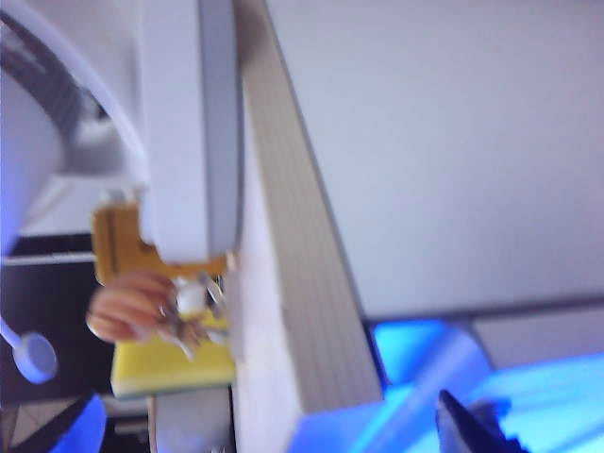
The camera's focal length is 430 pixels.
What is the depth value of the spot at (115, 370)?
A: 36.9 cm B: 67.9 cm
A: 36.9 cm

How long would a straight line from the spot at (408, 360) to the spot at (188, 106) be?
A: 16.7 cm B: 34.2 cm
A: 16.7 cm

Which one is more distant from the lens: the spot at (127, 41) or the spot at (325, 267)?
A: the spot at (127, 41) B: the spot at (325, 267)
A: the spot at (127, 41)

